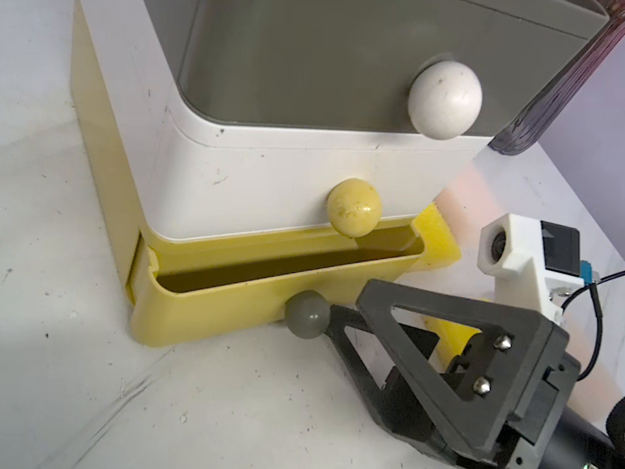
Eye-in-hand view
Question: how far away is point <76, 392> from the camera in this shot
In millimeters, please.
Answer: I'd say 220 millimeters.

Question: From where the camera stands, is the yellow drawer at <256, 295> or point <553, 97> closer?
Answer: The nearer one is the yellow drawer at <256, 295>.

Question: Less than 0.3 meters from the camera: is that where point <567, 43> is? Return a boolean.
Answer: true

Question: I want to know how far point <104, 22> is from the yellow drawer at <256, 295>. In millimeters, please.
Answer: Somewhere around 162 millimeters.

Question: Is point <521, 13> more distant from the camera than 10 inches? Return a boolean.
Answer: false

